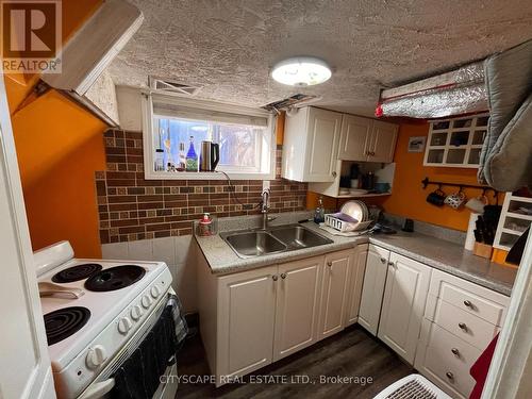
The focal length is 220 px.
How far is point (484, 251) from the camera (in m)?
1.548
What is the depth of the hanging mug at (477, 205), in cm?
164.5
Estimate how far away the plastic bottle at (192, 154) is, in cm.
176.9
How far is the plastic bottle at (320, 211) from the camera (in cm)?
220.5
